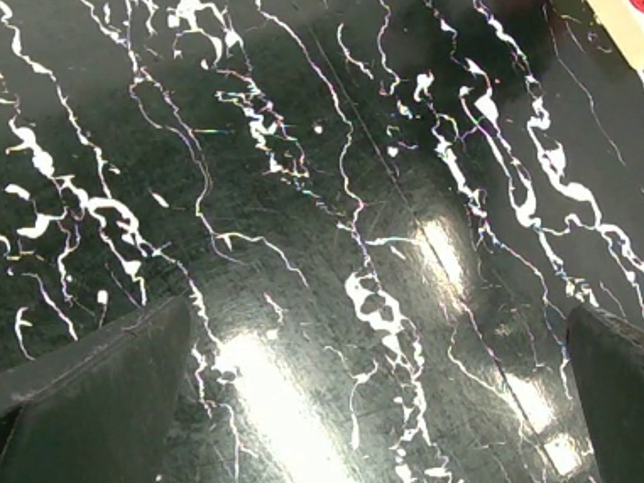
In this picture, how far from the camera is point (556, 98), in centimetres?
45.6 cm or so.

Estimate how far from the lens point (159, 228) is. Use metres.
I'd say 0.364 m.

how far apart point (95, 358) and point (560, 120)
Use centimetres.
Somewhere around 41.5 cm.

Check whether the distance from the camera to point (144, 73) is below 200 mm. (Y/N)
N

